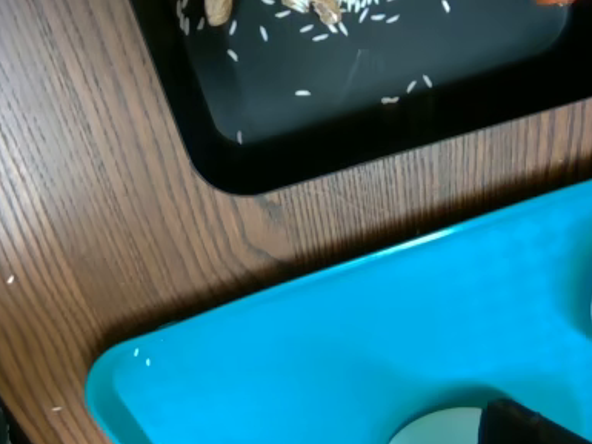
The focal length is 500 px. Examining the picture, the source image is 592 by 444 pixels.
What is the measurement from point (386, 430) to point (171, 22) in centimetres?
29.2

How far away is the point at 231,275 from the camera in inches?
11.02

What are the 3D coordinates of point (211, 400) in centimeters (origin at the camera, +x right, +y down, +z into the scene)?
(-5.6, 11.7, 31.9)

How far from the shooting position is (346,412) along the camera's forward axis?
0.337 m

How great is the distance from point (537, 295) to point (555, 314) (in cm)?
2.1

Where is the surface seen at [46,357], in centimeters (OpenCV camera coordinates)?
(-15.4, 8.4, 29.0)

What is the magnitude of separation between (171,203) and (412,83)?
131 millimetres

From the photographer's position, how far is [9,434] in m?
0.314

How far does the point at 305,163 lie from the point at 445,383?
0.188m

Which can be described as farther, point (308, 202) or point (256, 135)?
point (308, 202)

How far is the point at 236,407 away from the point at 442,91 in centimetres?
22.8

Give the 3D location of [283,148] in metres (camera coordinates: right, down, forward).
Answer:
(-0.007, -0.035, 0.243)

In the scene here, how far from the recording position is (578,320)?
0.321 m

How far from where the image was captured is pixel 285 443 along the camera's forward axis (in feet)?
1.130

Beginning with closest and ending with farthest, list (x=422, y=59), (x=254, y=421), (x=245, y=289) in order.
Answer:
(x=422, y=59), (x=245, y=289), (x=254, y=421)

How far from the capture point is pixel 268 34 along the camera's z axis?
0.221 metres

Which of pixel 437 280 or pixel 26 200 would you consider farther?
pixel 437 280

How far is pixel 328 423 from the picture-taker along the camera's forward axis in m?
0.340

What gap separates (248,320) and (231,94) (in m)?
0.133

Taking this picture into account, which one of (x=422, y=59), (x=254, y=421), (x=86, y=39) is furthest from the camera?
(x=254, y=421)

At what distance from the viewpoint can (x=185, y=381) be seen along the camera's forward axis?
1.012 ft

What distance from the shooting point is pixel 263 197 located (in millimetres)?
261

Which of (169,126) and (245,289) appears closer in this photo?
(169,126)
